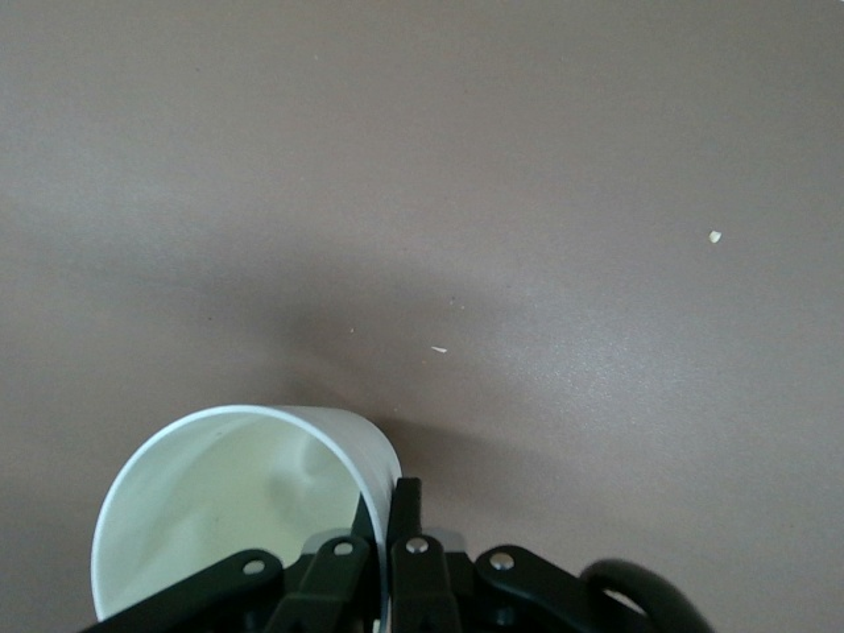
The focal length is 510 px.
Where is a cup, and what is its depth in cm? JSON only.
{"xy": [235, 478], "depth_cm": 18.0}
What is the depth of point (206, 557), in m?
0.162
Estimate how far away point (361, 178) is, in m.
0.224
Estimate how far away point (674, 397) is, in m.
0.213
